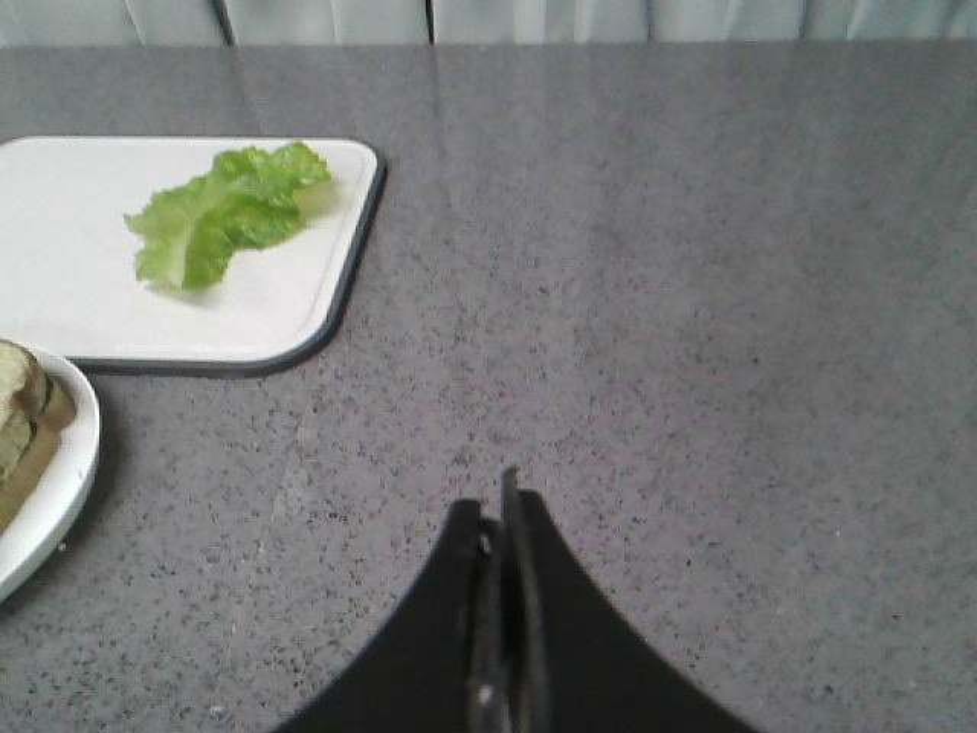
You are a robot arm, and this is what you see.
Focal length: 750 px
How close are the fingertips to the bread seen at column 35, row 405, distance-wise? 326 mm
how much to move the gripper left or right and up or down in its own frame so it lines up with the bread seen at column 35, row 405 left by 217 mm / down by 81 mm
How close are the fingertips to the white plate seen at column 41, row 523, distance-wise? 303 mm
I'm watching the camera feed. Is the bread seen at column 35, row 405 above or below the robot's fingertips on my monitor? above
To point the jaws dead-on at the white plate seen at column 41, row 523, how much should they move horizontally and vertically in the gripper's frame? left by 202 mm / down by 121 mm
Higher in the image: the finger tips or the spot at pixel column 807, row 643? the finger tips
